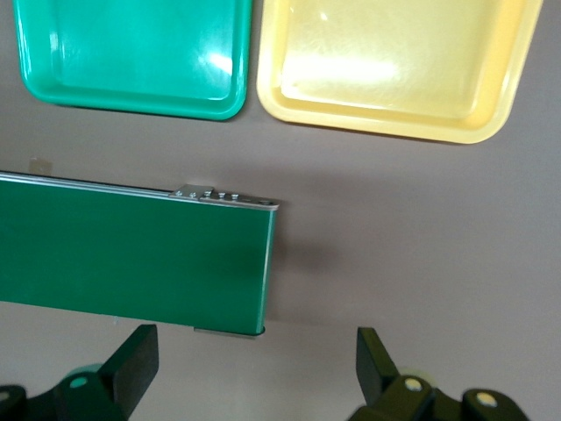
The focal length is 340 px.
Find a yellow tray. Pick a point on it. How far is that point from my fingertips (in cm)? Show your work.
Where the fingertips would meet: pixel (260, 335), depth ≈ 16.4 cm
Yellow tray: pixel (425, 69), depth ≈ 36.7 cm
Forward = object depth - fingertip depth = 36.7 - 16.4 = 20.3 cm
Right of the fingertips ≈ 16.7 cm
Down from the fingertips ≈ -21.5 cm
Total distance = sqrt(forward^2 + right^2 + down^2) = sqrt(20.3^2 + 16.7^2 + (-21.5)^2) = 34.0 cm
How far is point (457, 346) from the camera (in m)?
0.45
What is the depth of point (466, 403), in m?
0.10
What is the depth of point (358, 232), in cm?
42.0
